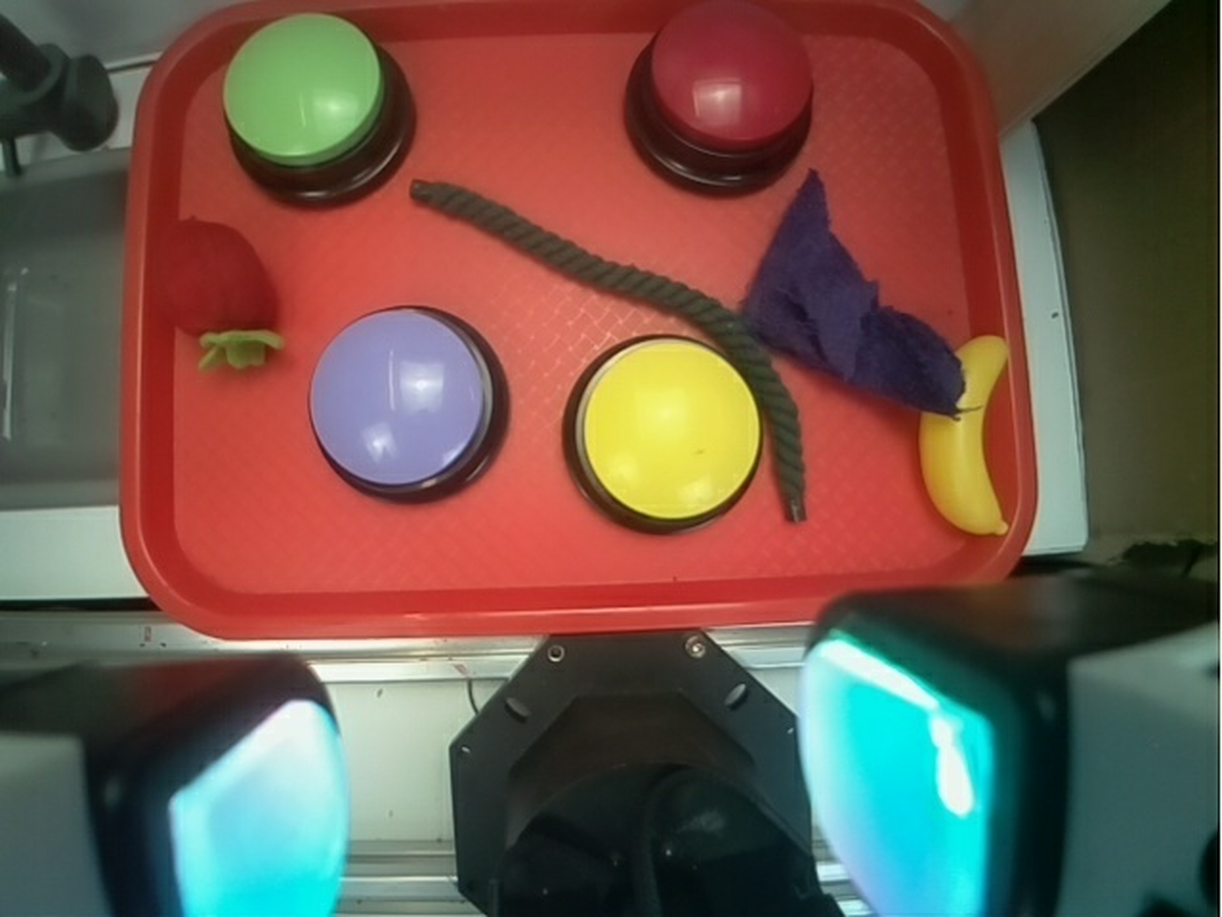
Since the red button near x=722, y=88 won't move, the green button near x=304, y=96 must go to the right in the image to meet it.
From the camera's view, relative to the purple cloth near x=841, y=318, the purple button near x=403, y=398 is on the left.
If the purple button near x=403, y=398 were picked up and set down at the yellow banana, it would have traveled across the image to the right.
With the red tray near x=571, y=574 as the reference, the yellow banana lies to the right in the picture.
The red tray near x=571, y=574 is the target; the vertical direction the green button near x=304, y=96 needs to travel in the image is down.
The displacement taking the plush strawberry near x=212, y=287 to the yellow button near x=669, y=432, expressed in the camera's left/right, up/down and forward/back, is 0.19 m right, 0.06 m down and 0.00 m forward.
